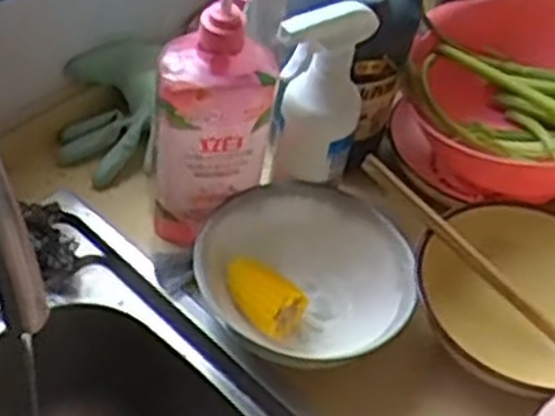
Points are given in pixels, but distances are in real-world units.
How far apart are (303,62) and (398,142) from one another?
7.63 inches

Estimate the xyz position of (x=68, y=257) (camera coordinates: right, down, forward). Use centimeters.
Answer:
(-17.8, 4.2, 75.6)

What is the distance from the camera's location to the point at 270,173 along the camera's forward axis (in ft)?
2.523

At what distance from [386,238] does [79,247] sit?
0.853 ft

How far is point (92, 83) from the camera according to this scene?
32.74 inches

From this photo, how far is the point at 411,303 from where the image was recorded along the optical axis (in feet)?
2.327

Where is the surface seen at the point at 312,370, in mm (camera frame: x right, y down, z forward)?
(26, 123, 686)

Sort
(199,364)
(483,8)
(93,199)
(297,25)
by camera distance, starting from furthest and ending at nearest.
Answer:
(483,8)
(93,199)
(199,364)
(297,25)

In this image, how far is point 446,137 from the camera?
2.642ft

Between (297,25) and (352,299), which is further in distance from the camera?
(352,299)

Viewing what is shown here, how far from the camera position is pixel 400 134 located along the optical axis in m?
0.844

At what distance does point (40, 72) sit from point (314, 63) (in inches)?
10.39

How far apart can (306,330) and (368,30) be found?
0.805 ft

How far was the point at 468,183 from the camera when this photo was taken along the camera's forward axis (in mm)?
849

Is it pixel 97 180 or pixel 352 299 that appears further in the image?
pixel 97 180

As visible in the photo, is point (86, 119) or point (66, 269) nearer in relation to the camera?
point (66, 269)

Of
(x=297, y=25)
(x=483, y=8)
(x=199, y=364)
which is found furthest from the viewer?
(x=483, y=8)

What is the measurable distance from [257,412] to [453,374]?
155mm

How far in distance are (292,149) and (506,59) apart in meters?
0.269

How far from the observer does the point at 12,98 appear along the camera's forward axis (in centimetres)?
79.1

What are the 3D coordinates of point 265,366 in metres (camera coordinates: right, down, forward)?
(-0.010, 0.123, 0.702)

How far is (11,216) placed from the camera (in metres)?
0.404

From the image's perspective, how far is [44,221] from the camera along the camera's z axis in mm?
763
